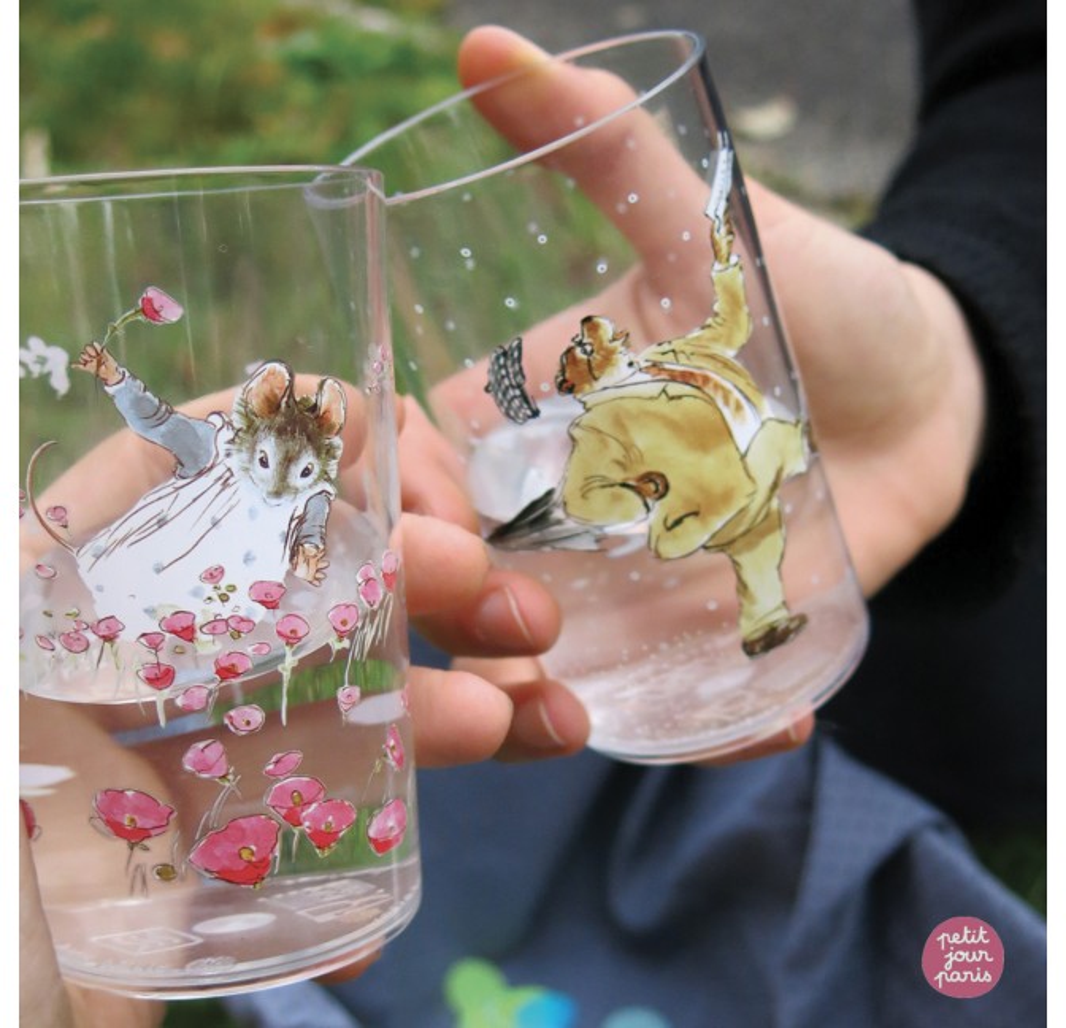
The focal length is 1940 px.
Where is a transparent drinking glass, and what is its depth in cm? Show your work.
Position in the image: (210, 579)
Edges: (197, 173), (222, 992)
Size in pixels = √((222 − 197)² + (992 − 173)²) = 819 px
Physical size ≈ 10.2 cm
Distance = focal length × physical size / size in pixels = 1940 × 10.2 / 819 = 24.2 cm
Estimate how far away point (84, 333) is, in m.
0.23
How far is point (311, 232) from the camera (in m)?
0.24
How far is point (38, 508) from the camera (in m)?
0.24
